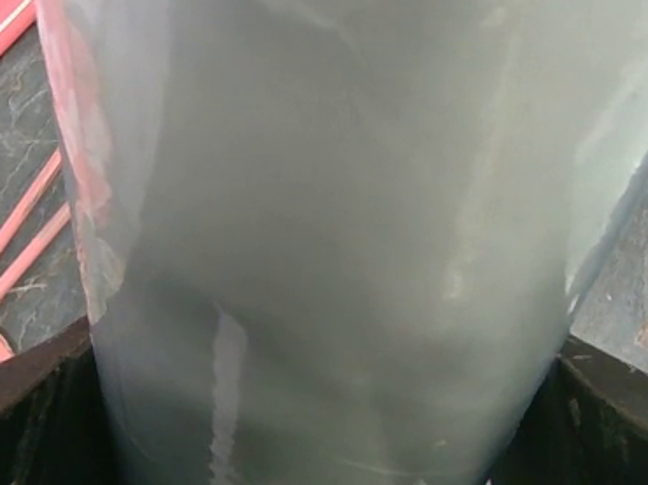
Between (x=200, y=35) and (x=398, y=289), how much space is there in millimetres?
30

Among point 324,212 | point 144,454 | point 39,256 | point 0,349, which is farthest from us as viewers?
point 39,256

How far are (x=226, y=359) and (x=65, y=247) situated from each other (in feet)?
0.98

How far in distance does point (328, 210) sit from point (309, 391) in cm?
2.4

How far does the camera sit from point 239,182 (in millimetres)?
61

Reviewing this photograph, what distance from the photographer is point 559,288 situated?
75 millimetres

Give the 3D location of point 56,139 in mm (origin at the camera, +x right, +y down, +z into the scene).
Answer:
(-142, -55, 362)

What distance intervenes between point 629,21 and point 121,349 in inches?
2.61

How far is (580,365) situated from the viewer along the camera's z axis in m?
0.09

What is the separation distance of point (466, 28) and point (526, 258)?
0.03 meters

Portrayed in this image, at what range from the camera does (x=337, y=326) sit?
0.227 feet

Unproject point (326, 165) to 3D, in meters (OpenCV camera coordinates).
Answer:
(0.000, -0.007, 0.059)

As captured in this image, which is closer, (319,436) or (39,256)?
(319,436)

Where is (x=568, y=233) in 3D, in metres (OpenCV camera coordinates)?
(0.024, -0.001, 0.068)

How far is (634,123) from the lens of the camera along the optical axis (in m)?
0.06

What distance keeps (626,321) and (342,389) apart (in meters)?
0.30

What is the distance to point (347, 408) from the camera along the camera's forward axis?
7.7 cm

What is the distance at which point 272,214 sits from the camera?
0.204 feet

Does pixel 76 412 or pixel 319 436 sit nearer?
pixel 319 436

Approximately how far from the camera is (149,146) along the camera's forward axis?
6.2 centimetres

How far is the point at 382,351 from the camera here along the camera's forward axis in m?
0.07

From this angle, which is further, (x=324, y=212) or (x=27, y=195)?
(x=27, y=195)

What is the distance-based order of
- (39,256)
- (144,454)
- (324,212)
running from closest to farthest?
(324,212), (144,454), (39,256)
